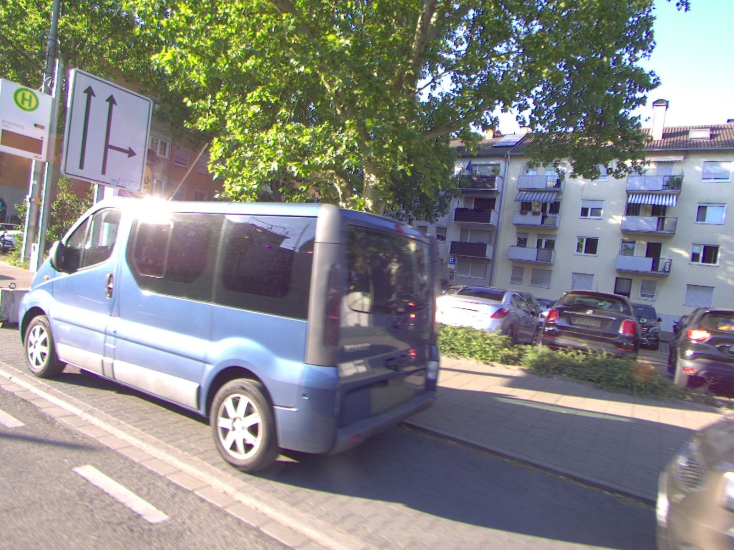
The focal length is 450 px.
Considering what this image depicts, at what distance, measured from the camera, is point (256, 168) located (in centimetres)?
1183

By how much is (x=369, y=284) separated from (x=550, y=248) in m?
41.0

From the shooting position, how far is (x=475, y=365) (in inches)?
307

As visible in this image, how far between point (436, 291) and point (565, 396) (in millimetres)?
3442

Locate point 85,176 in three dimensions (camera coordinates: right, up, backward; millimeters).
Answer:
(-4493, 1511, -7410)

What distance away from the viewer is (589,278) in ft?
113

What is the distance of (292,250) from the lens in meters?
3.33

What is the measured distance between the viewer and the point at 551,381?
7.26m

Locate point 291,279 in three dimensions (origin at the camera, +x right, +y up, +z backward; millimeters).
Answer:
(-532, -32, -3195)

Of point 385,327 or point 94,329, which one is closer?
point 385,327

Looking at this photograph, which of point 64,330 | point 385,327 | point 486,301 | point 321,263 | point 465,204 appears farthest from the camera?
point 465,204

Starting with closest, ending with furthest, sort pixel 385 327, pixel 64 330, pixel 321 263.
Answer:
pixel 321 263 → pixel 385 327 → pixel 64 330

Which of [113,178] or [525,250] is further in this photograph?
[525,250]

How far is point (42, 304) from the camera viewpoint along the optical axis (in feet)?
15.8

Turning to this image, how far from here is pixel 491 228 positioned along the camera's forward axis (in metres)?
38.4

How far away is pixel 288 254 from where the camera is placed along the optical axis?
3.22 meters

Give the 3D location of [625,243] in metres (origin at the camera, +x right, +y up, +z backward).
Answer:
(20.14, 2.40, -34.84)

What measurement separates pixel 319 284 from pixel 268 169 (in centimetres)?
837

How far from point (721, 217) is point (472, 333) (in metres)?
31.6

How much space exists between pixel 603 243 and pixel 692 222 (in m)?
5.61

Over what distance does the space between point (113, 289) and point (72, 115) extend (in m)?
4.54

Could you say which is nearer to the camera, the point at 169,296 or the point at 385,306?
the point at 385,306

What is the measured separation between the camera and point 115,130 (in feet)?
25.3
